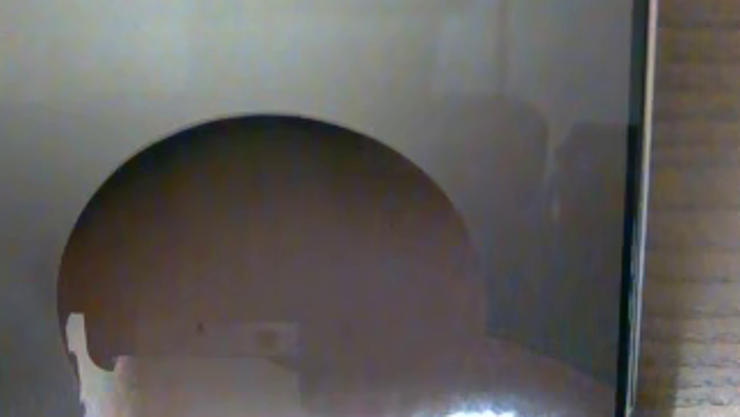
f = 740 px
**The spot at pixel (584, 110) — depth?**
8.2 cm.

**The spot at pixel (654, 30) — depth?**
8.1 cm.

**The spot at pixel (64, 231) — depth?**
8.0 cm.

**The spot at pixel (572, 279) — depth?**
8.9 cm.

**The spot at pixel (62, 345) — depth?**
8.5 cm.

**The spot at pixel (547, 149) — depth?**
8.3 cm.

